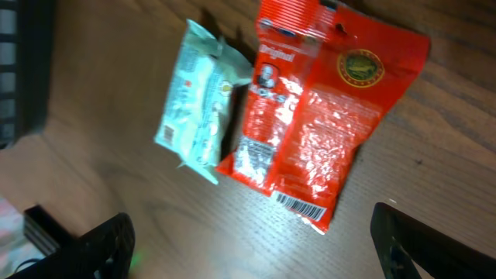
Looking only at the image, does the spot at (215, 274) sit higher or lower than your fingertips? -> lower
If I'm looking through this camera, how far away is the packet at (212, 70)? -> roughly 20.2 centimeters
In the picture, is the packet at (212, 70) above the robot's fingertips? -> yes
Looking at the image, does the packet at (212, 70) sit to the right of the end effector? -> no
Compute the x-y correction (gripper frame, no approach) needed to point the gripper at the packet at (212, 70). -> left by 2.7 centimeters; up by 3.7 centimeters
